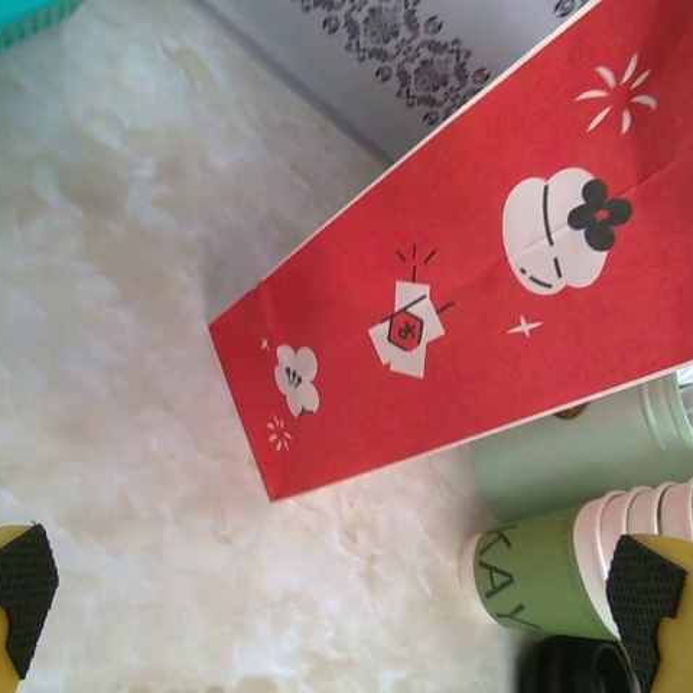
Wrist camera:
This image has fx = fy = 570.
Which one is less far from the gripper tips: the green cup at (622, 441) or the red bag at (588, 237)?
1) the red bag
2) the green cup
Answer: 1
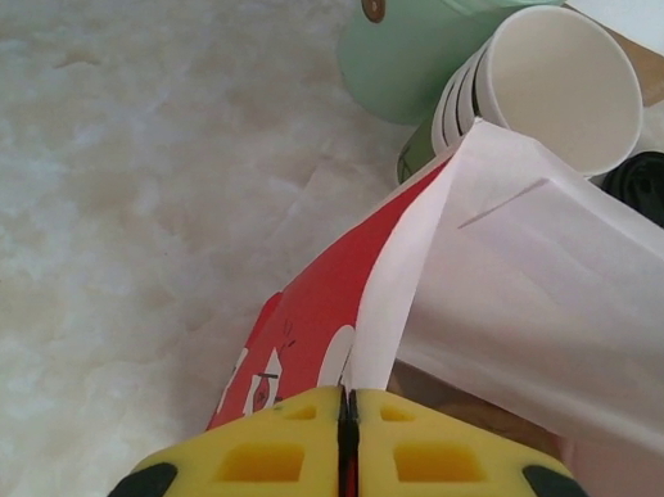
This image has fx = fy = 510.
Which one is less far from the gripper tips: the black lid or the cup at (424, 14)?
1) the cup
2) the black lid
Answer: 1
